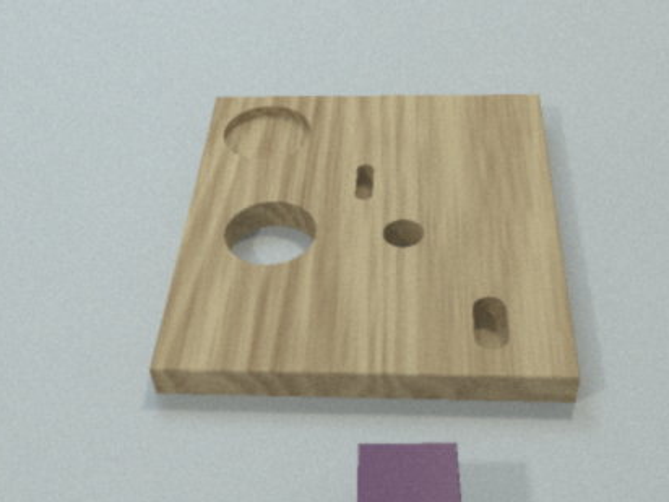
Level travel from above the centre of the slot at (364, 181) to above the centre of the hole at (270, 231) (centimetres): 3.9 centimeters
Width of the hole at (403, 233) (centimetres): 1.3 centimeters
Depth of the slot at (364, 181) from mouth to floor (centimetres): 0.7 centimeters
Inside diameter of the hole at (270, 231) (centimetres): 3.0 centimeters
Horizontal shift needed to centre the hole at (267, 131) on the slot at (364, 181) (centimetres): 4.6 centimeters
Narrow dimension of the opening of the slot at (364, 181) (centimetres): 0.6 centimeters
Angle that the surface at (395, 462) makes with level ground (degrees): 0°
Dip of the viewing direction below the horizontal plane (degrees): 44°
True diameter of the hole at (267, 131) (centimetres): 3.2 centimeters
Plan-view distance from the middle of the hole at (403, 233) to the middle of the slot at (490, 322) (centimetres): 4.5 centimeters
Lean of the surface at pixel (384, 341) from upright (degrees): 90°
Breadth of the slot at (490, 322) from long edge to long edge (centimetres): 1.0 centimeters
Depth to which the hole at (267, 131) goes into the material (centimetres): 0.4 centimeters
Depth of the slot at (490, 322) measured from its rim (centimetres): 0.9 centimeters
